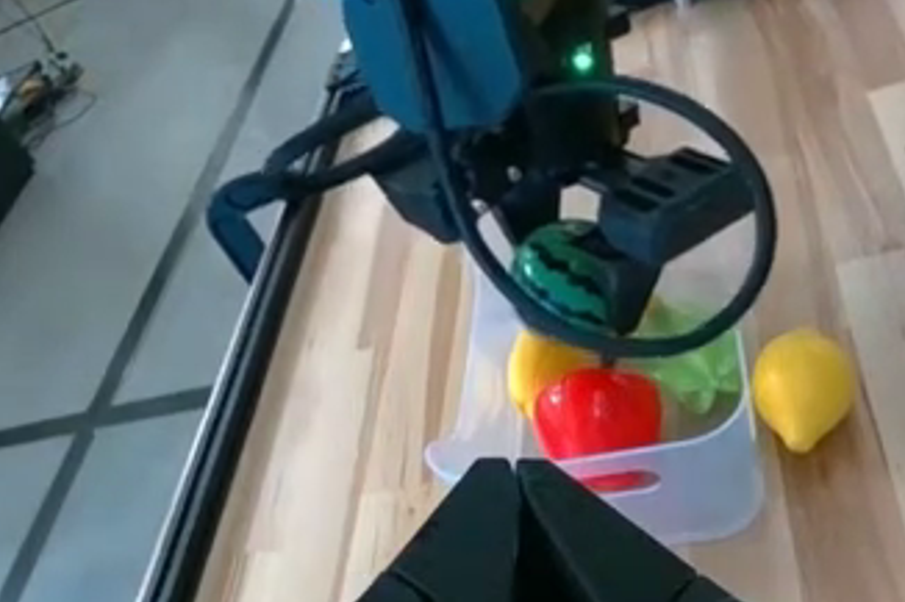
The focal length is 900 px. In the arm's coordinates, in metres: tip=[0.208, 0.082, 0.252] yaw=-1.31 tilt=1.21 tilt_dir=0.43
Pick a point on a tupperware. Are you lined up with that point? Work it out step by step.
Tupperware: pixel (620, 467)
Where the gripper would land, going straight down: below the image
Error right in the image: about -0.027 m
Error up in the image: about 0.168 m
Image right, in the arm's axes = (cos(yaw), sin(yaw)) = (cos(-1.31), sin(-1.31)) = (0.258, -0.966)
Image up, in the arm's axes = (-sin(yaw), cos(yaw)) = (0.966, 0.258)
Move = error right * image right + error up * image up = -0.027 * (0.258, -0.966) + 0.168 * (0.966, 0.258) = (0.155, 0.069) m
New position = tip + move = (0.208, 0.082) + (0.155, 0.069) = (0.363, 0.151) m
Length of the move = sqrt(0.155^2 + 0.069^2) = 0.170 m
Lined up (within 0.02 m)? 0.170 >= 0.02, so no
